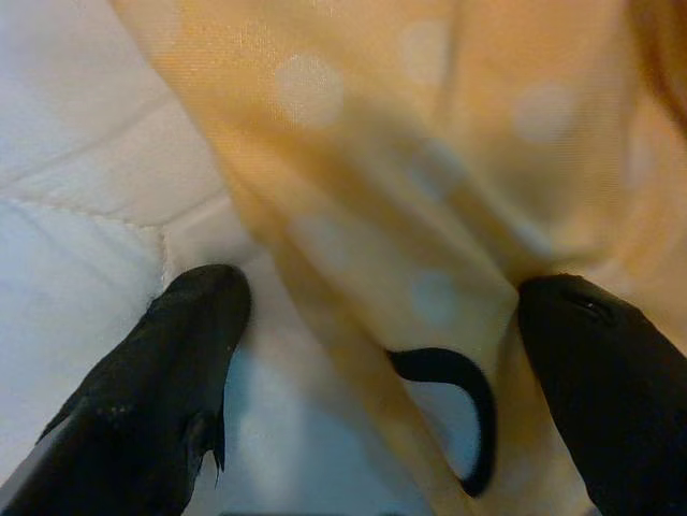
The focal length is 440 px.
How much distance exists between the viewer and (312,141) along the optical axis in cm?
8.3

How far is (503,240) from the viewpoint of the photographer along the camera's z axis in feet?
0.297

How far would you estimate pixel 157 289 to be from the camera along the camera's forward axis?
0.093m

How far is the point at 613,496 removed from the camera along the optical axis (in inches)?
2.70

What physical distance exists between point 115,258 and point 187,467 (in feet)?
0.153

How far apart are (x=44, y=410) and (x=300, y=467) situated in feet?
0.180

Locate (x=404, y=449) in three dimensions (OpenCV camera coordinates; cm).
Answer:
(1.3, 4.2, 10.0)

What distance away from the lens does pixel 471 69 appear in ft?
0.275

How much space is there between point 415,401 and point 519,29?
0.079 m

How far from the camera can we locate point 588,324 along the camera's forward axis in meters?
0.075

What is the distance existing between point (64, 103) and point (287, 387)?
0.076 metres

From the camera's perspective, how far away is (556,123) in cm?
8.5

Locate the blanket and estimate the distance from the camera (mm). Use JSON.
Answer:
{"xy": [409, 161], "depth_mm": 84}

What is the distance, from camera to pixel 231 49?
0.082 metres

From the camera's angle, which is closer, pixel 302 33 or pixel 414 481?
pixel 302 33

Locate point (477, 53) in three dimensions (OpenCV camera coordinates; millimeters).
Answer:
(25, -41, 83)
